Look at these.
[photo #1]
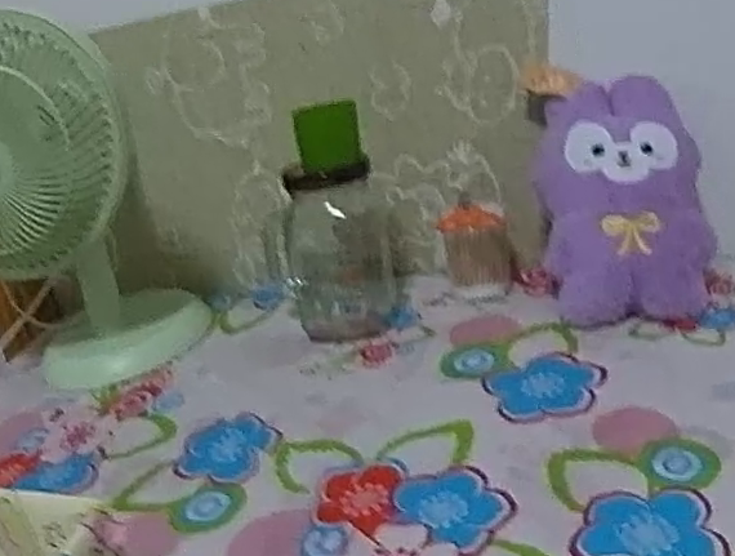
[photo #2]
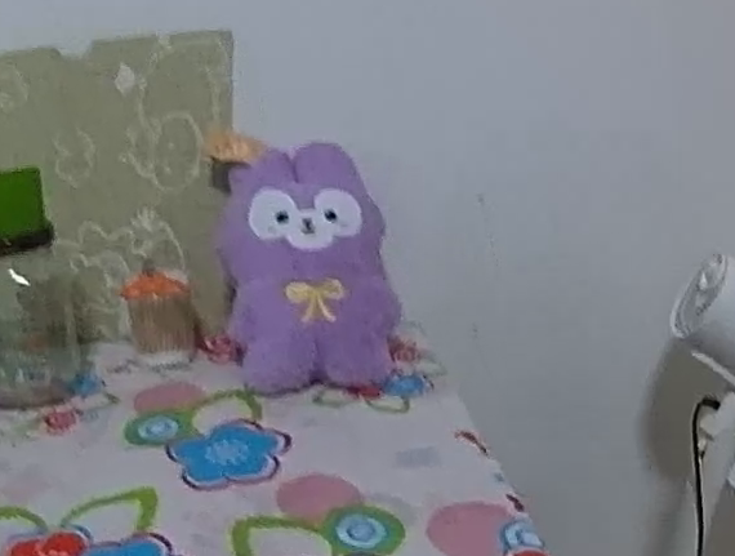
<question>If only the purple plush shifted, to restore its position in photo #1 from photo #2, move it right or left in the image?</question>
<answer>right</answer>
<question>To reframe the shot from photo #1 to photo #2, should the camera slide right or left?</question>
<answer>right</answer>
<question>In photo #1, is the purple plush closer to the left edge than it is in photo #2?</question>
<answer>no</answer>
